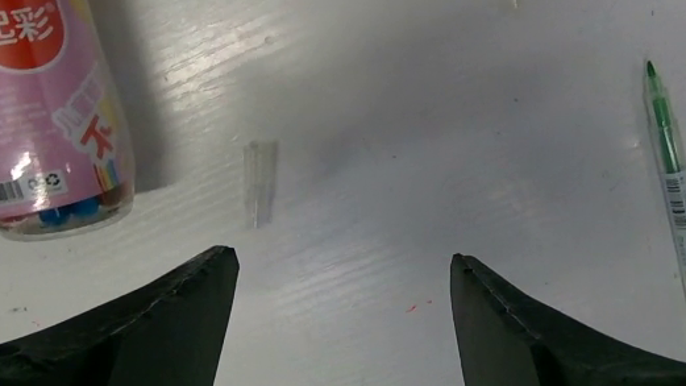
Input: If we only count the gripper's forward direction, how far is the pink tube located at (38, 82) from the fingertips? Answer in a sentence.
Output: Counting only the direction the gripper points, the pink tube located at (38, 82) is ahead of the jaw tips by 3.9 cm.
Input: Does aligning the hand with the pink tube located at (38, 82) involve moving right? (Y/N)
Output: N
